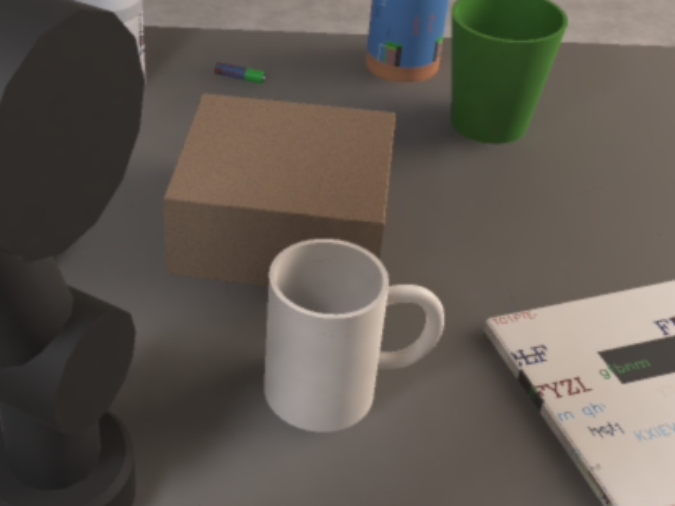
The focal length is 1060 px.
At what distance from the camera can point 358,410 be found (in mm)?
627

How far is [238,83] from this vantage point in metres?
0.91

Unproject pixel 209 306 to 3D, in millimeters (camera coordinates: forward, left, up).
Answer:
(696, 84, -35)

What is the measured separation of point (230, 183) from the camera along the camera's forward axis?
69.2 cm

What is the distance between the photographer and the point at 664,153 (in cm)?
86.8

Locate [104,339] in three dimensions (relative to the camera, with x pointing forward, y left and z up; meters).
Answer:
(0.486, 0.107, -0.040)

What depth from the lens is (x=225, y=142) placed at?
2.384 ft

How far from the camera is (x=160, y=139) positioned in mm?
837

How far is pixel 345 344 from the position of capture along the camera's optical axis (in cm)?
58.1

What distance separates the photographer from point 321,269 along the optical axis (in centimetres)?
62.6

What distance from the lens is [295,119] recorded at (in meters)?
0.75
